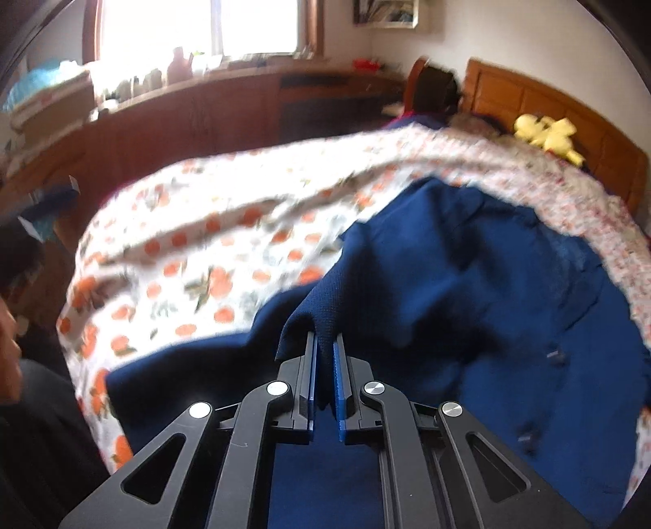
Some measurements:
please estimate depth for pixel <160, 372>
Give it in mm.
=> 132 mm
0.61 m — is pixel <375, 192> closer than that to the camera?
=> Yes
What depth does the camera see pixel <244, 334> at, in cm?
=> 17.2 cm
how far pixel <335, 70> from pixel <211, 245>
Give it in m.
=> 1.359 m
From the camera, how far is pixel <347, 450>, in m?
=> 0.137 m
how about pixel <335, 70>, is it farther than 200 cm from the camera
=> No
